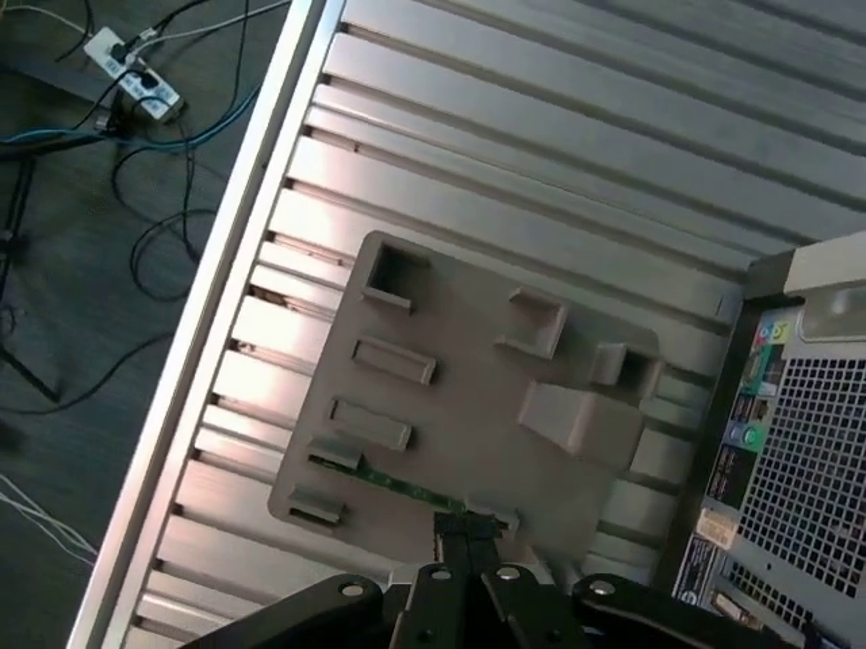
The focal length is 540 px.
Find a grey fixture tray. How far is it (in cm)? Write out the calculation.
Position in the image: (474, 391)
Edges: (317, 370), (613, 478)
Apparent span = √((613 - 317)² + (478 - 370)²) = 315 px
Real span ≈ 21.6 cm
Depth = focal length × real span / apparent span = 540 × 21.6 / 315 = 37.0 cm
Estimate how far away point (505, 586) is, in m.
0.11
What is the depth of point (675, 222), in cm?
38.0
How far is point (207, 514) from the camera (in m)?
0.37
